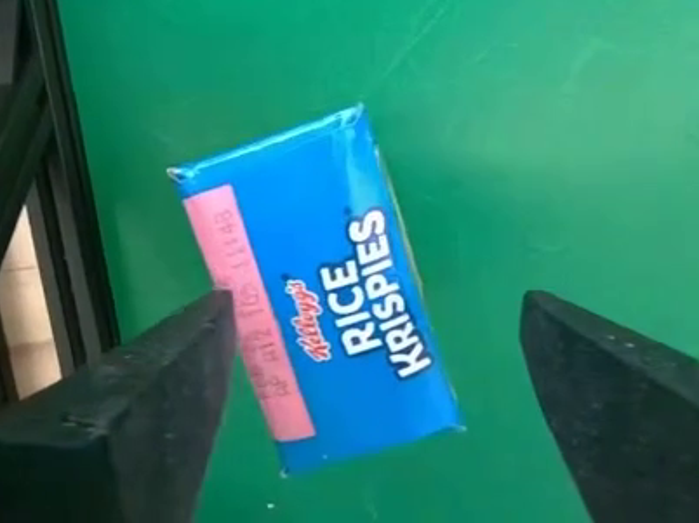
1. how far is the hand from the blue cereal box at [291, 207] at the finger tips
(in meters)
Estimated at 0.027 m.
